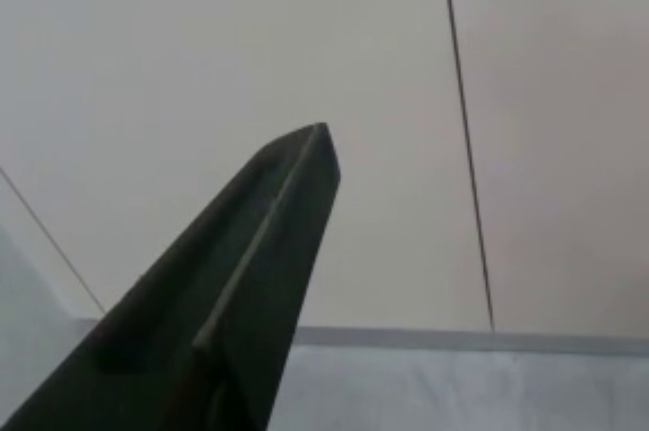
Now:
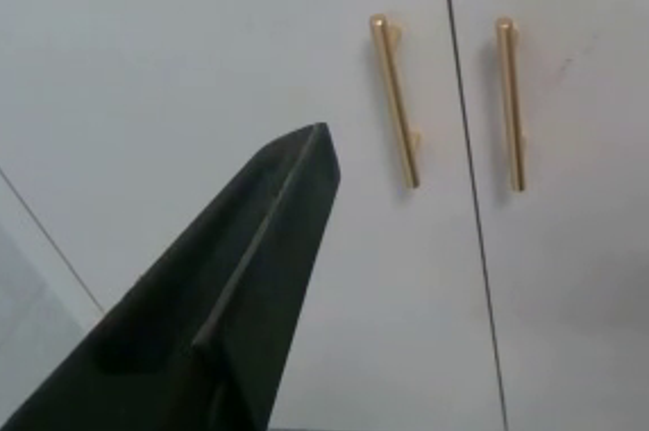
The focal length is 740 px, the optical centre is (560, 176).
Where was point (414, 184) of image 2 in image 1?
out of view
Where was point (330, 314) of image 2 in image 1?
hidden
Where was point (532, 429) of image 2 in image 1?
[522, 322]
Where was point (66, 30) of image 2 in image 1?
out of view
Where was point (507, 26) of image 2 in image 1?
out of view
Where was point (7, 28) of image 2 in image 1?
out of view
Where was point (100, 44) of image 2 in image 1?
out of view
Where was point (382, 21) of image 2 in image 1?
out of view
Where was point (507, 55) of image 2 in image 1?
out of view
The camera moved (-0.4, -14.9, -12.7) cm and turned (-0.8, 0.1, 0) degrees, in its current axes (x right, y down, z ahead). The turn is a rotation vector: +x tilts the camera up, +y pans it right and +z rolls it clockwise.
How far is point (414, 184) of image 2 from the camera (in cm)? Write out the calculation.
Match in image 1: out of view, so can't triangulate
Depth ≈ 51.2 cm
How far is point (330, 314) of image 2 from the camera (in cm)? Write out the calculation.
Match in image 1: hidden, so can't triangulate
Depth ≈ 63.3 cm
